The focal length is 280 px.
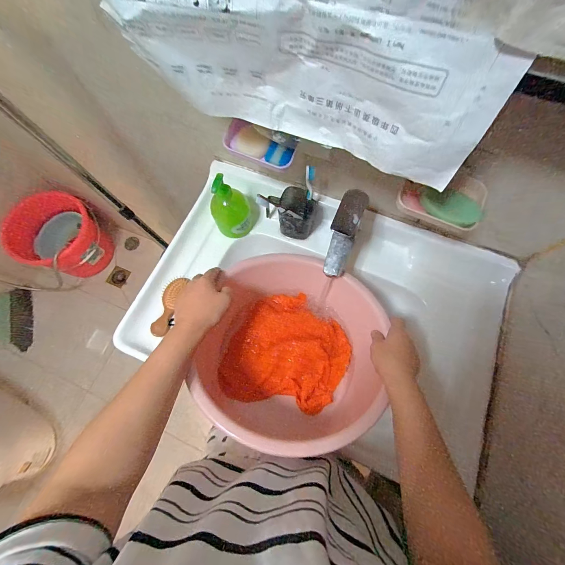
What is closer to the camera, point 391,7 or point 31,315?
point 391,7

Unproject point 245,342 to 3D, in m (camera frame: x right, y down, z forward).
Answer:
(-0.073, 0.116, 0.547)

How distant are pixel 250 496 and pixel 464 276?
551 mm

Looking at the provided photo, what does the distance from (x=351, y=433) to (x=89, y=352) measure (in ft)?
5.31

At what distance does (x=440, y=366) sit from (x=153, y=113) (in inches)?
38.75

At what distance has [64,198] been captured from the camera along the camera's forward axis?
1.24 metres

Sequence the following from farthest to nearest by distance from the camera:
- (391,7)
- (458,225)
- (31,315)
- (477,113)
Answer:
1. (31,315)
2. (458,225)
3. (477,113)
4. (391,7)

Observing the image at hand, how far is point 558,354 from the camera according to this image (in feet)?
1.33

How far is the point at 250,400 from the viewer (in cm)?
51.1

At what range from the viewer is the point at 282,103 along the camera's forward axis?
0.33m

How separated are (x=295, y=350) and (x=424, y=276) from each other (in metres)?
0.33

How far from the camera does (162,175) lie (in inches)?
37.42

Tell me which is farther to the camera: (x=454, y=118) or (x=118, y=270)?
(x=118, y=270)

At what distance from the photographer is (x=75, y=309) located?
143.7 cm

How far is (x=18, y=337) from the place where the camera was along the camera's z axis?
130.8 cm

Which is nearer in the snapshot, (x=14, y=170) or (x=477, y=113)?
(x=477, y=113)

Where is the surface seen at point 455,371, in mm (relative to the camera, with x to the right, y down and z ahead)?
(335, 173, 542)

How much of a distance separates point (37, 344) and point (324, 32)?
1.74 m

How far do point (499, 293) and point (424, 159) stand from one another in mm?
396

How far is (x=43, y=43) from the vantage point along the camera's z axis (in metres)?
0.56

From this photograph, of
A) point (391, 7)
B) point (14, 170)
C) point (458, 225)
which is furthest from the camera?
point (14, 170)

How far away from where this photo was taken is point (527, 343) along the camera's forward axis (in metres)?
0.47

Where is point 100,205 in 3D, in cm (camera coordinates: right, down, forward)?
(-87.7, -37.3, 134.7)
